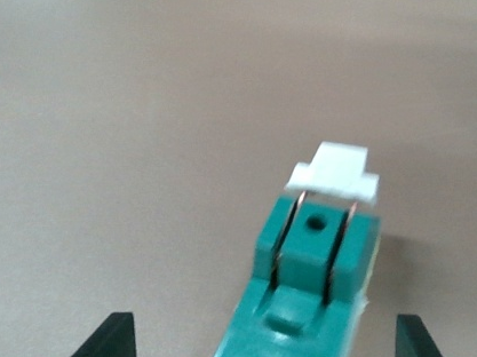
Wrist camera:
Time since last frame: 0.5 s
Question: Which way should you move, and how far in each direction, so you point directly at the point at pixel 289,350?
Answer: The end effector points straight at the point at pixel 289,350 after shifting 0.009 meters to the right and 0.001 meters down.

Question: Compute the lateral displacement of the point at pixel 333,173 from the center of the fingertips.
Answer: The left/right gap between the gripper fingers and the point at pixel 333,173 measures 0.029 meters to the right.

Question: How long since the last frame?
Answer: 0.5 seconds

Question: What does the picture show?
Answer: A green plastic object with a white tip and thin metal strips sits on a plain brownish-grey surface, with two dark gripper tips at the bottom edge.

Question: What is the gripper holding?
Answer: The gripper doesn't appear to be holding anything.

